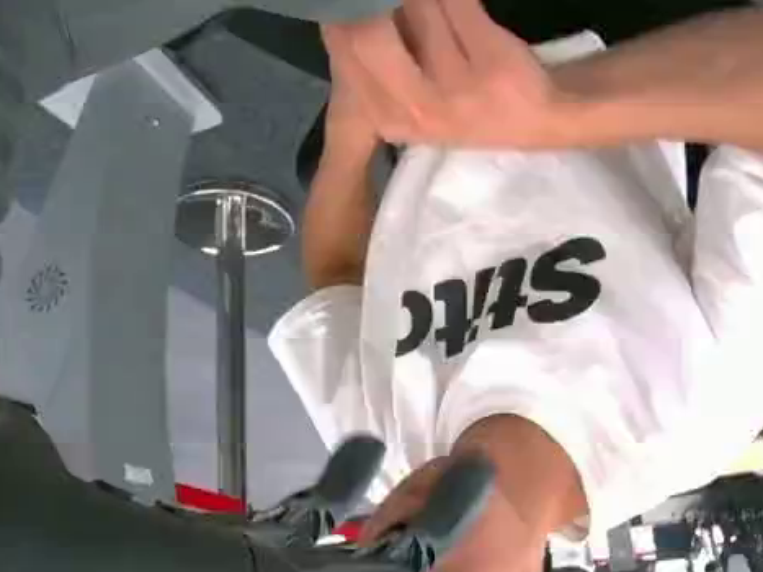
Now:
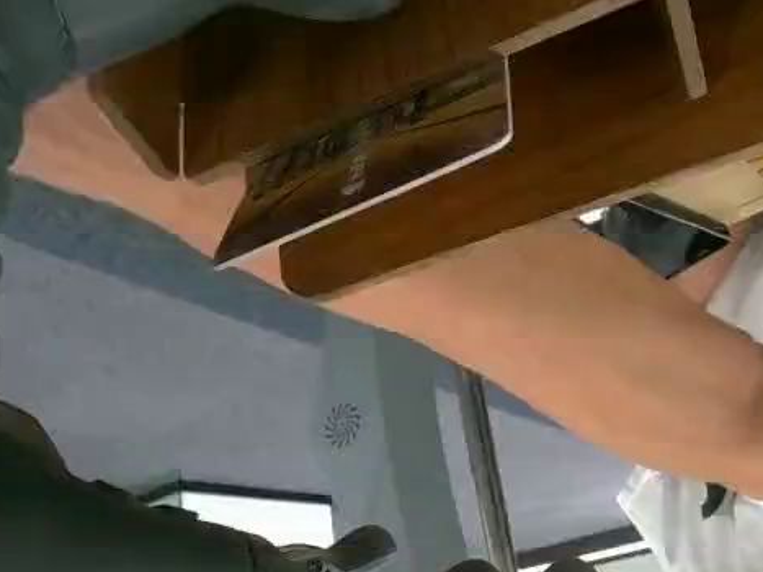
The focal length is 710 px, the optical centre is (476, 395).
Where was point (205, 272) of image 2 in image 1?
out of view
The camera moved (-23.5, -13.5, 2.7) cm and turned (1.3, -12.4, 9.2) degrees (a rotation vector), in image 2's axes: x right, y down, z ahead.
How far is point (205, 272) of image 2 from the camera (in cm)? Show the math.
Same point in image 1: out of view, so can't triangulate
Depth ≈ 174.7 cm
